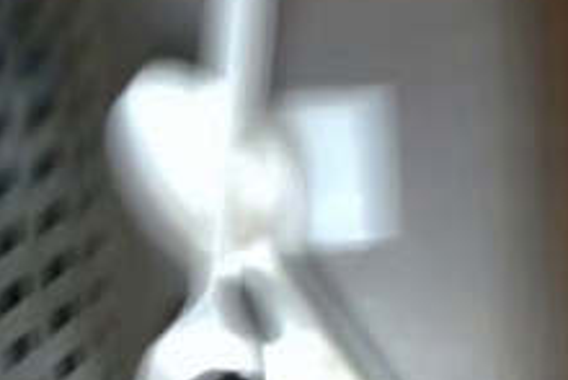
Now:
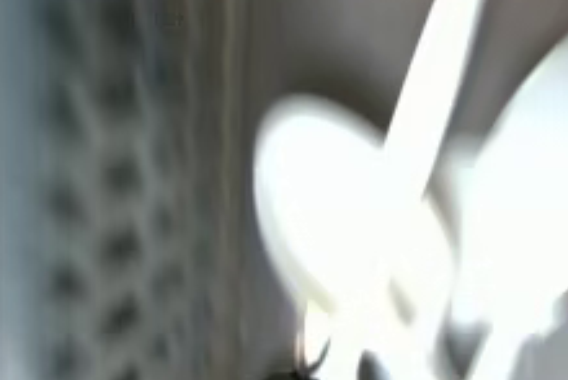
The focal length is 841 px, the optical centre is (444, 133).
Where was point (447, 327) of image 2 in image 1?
[307, 242]
